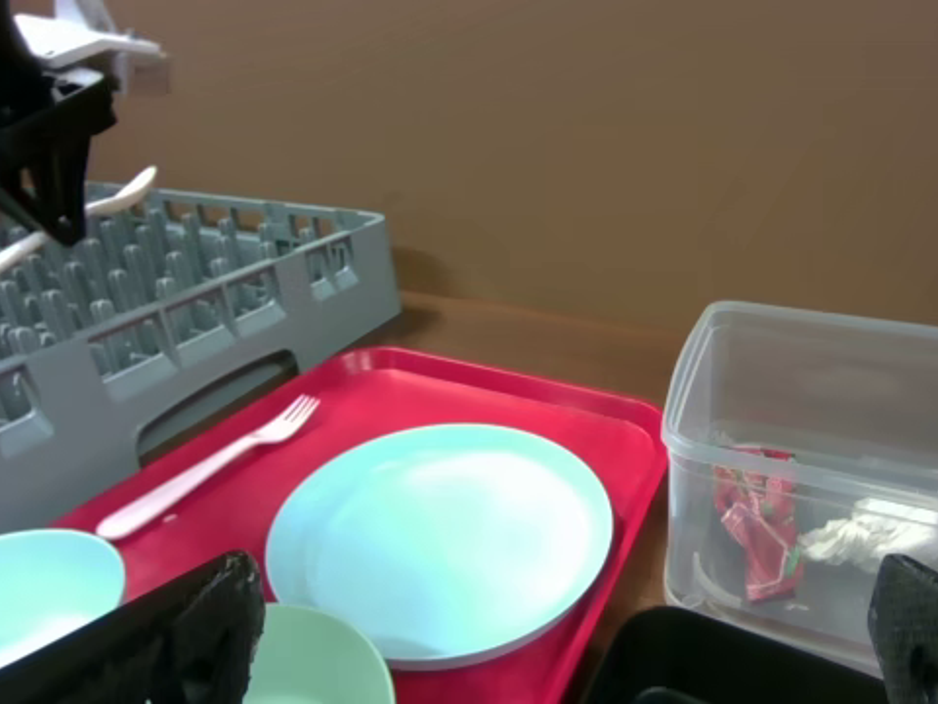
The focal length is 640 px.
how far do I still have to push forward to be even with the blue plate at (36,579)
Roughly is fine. 16 cm
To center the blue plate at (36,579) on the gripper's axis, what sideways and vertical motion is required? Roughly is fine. 26 cm left, then 15 cm down
